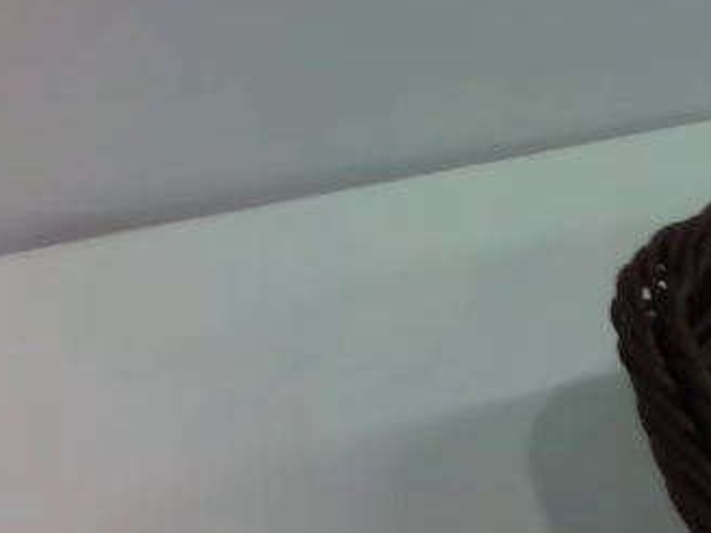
1. Give the depth of point (380, 98) relative to the camera. (Unit: cm)
55.8 cm
2. Is point (343, 432) less than 80 cm out from the lens?
Yes
3. i need the depth for point (384, 274)
(Unit: cm)
52.7 cm
4. Estimate how far from the lens point (456, 531) is. (Unit: cm)
43.2 cm
5. Between point (497, 393) and point (475, 404), what's the distance in cm?
0.9 cm
6. depth of point (497, 393)
(Unit: cm)
47.5 cm
7. Give me the range from the camera to point (475, 404). (Unit: cm)
47.2 cm
